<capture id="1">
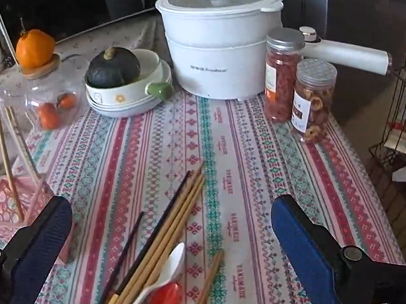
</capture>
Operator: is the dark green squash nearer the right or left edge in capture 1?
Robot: Left.
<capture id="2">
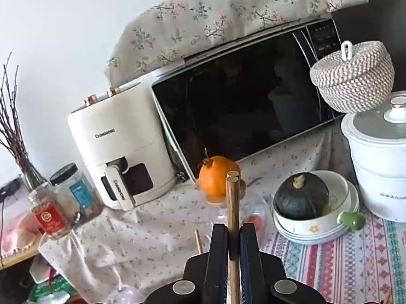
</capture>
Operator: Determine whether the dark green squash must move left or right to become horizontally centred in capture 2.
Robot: Left.
